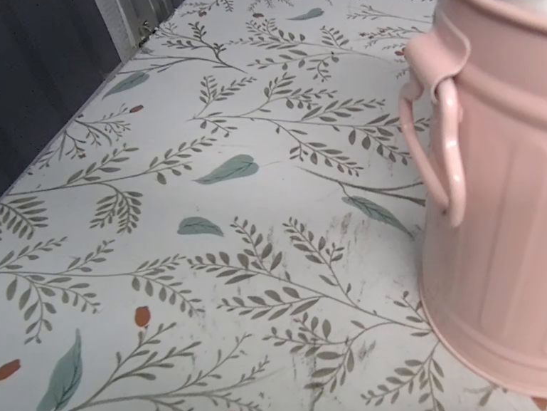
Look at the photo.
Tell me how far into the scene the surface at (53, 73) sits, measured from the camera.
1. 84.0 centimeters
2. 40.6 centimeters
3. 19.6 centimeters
2
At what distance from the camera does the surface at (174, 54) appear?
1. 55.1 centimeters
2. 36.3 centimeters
2
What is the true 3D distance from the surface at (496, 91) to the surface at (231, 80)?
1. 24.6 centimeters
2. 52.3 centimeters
1
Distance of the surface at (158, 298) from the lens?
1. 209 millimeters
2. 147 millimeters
1
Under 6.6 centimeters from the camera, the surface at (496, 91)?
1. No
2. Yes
1
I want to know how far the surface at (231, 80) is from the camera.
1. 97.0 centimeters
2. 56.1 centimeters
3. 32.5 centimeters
3
